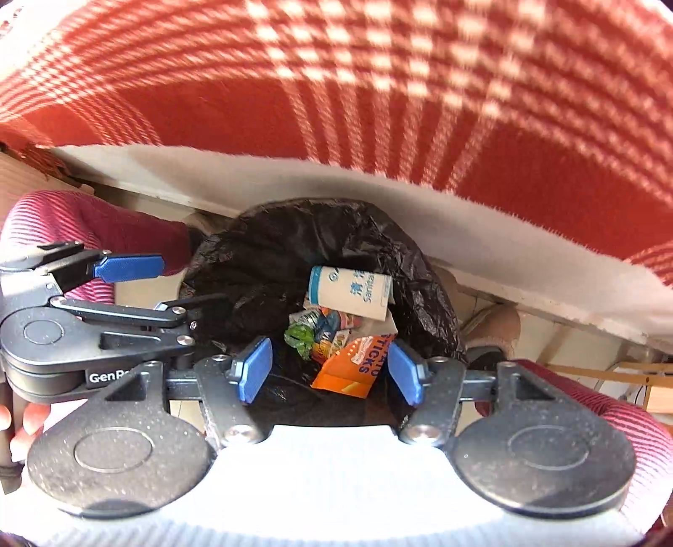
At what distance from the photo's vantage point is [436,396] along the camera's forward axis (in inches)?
2.84

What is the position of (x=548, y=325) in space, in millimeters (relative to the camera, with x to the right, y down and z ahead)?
(485, 130, 576)

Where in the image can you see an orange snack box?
[353,366]

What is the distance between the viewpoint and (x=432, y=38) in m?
0.07

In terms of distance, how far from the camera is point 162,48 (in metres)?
0.10

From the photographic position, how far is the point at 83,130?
197 millimetres

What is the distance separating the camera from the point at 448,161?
0.13 m

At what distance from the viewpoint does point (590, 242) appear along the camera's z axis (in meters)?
0.14

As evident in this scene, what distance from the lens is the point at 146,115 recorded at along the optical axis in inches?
6.55

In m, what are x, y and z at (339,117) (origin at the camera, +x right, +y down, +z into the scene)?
(0.003, -0.067, 0.129)

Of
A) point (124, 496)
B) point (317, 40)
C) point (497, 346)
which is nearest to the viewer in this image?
point (124, 496)

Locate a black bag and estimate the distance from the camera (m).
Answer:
[261,252], 0.383 m

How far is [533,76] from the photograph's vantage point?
0.07 meters

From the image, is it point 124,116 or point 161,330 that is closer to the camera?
point 161,330

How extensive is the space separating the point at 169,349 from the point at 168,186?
606 mm

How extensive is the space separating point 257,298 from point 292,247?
0.09 metres

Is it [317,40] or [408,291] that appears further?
[408,291]

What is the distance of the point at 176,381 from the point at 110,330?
0.05m

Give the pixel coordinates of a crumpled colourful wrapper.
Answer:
(316,333)

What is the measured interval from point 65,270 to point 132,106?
113mm
